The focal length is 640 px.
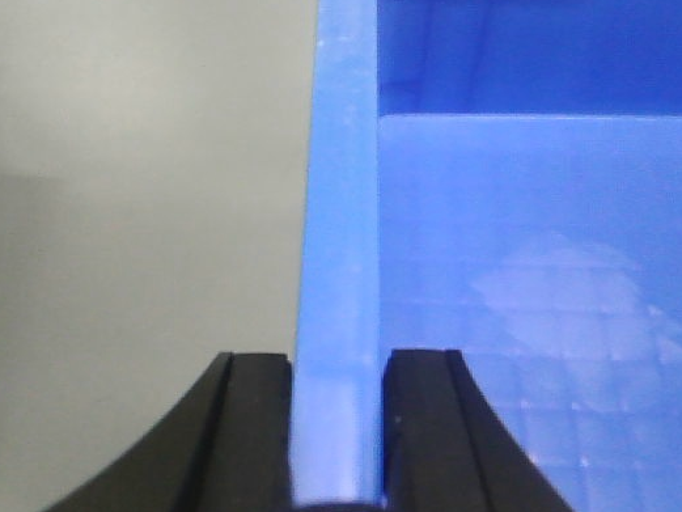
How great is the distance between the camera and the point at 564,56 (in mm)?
287

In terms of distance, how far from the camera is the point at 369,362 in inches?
4.49

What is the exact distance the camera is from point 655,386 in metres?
0.271

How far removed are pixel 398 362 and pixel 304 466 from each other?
23mm

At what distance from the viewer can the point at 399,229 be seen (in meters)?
0.333

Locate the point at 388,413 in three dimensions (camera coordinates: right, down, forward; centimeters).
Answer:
(0.8, 2.6, 11.1)

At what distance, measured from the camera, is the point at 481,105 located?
1.041 ft

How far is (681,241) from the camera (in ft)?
1.043

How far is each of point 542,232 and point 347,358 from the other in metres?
0.219

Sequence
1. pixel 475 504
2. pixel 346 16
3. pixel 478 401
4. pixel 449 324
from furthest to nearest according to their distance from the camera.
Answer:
1. pixel 449 324
2. pixel 346 16
3. pixel 478 401
4. pixel 475 504

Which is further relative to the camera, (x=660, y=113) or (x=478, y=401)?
(x=660, y=113)

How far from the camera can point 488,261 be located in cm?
31.0

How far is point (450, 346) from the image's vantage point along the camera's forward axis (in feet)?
0.965

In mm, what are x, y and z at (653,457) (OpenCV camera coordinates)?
(127, 82, 276)

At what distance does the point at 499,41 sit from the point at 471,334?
134 millimetres

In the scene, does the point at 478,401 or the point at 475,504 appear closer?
the point at 475,504

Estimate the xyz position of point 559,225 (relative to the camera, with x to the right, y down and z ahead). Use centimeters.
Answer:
(10.2, -1.4, 30.6)

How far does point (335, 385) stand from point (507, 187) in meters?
0.219

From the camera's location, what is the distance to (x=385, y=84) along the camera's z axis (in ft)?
1.067

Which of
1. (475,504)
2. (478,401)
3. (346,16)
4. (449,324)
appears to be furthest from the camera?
(449,324)

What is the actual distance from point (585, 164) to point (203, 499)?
274mm

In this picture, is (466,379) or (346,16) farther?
(346,16)

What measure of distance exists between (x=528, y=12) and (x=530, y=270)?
118mm
